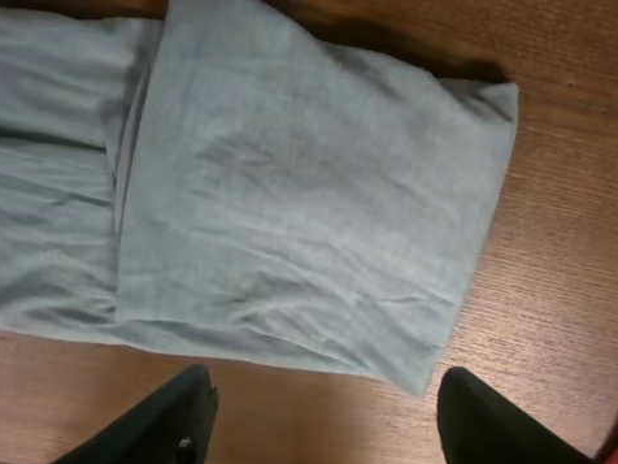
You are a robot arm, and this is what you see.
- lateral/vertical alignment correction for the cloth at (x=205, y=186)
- Left by 61 millimeters, up by 4 millimeters.
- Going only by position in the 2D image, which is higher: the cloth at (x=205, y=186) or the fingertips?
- The cloth at (x=205, y=186).
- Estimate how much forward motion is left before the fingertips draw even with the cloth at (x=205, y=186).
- About 130 millimeters.
